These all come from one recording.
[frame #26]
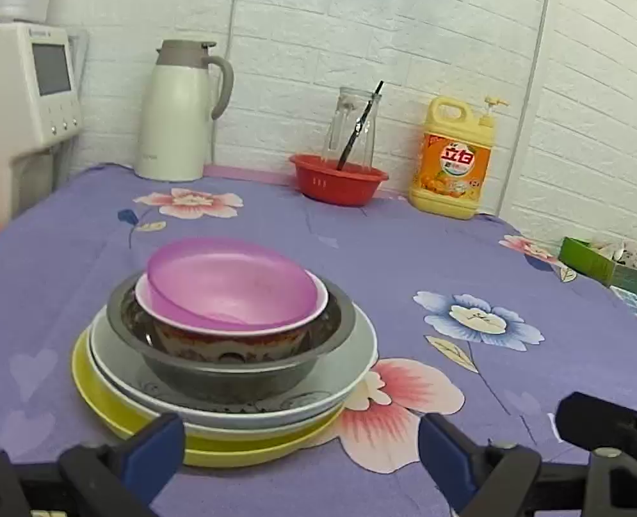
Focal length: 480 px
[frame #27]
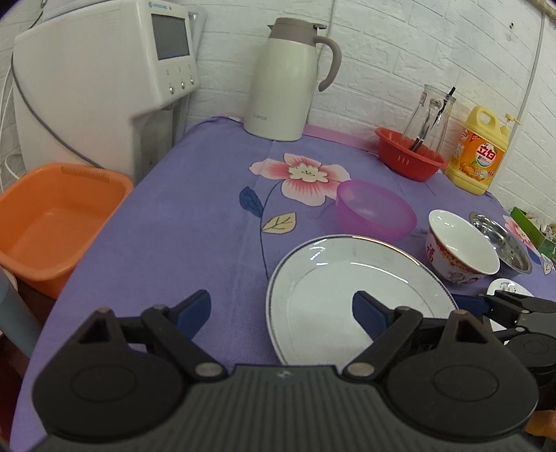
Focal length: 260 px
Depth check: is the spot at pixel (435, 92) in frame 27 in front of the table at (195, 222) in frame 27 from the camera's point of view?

Nope

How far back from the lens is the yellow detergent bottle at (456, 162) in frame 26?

35.3 in

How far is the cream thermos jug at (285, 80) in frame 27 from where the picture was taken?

16.7 in

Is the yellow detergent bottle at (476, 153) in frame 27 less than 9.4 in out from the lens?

Nope

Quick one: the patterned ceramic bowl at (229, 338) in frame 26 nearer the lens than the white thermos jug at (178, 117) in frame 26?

Yep

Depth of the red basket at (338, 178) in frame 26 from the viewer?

31.5 in

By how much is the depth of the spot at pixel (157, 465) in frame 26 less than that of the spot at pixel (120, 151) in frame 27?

11.5 in

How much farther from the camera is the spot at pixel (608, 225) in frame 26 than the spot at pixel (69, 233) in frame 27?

29.7 in

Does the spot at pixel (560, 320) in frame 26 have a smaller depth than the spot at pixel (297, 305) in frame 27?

Nope

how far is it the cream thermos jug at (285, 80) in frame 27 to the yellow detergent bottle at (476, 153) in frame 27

19.9 in

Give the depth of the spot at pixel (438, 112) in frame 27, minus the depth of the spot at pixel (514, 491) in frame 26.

14.2 in

